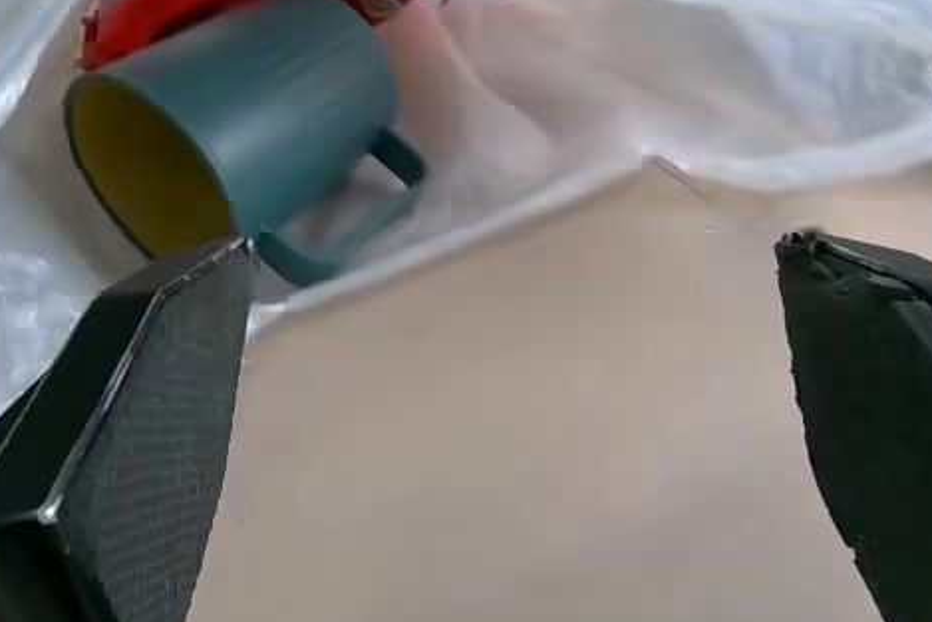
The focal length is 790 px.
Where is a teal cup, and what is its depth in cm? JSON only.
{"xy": [215, 132], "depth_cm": 23.5}
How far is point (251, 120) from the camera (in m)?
0.245
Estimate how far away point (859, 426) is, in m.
0.078
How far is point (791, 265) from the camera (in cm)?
9.8
